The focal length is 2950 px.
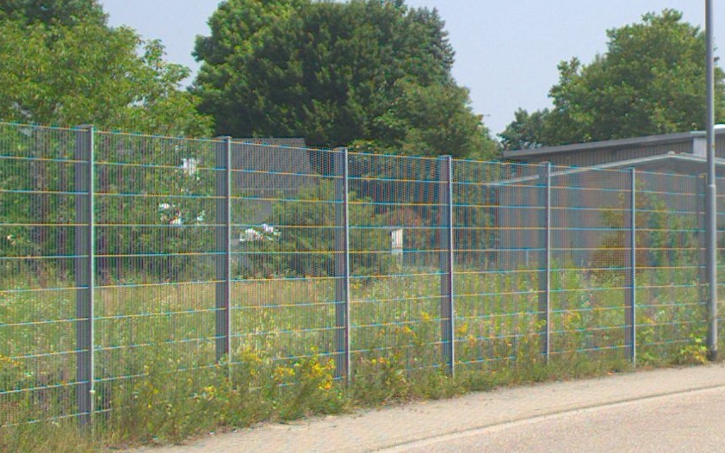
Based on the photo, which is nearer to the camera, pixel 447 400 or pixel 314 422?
pixel 314 422

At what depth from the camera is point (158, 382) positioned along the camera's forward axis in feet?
64.9

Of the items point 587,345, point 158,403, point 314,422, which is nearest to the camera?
point 158,403

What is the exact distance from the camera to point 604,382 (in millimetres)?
27355

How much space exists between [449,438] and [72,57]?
50.0 m

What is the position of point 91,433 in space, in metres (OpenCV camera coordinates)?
(-1.68, 1.28, 18.38)

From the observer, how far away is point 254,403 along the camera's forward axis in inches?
835

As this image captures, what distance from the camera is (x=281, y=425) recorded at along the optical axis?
21297 mm

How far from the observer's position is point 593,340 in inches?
1127

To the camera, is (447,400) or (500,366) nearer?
(447,400)

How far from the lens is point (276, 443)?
19.6 m

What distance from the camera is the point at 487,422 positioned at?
870 inches

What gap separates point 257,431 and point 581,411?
435cm

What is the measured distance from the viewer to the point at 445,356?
25.2 metres

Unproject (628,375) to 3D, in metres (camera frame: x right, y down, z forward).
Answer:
(2.61, 1.45, 28.85)

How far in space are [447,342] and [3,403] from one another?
883 centimetres

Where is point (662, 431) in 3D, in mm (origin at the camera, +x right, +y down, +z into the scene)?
(2219, 1506, 21721)

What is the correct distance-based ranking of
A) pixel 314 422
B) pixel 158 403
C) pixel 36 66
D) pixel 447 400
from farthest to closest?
pixel 36 66 → pixel 447 400 → pixel 314 422 → pixel 158 403

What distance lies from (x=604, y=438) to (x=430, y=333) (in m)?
4.35

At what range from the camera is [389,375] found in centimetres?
2385

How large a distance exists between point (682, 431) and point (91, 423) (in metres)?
5.25

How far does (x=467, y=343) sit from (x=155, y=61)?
46.7 metres
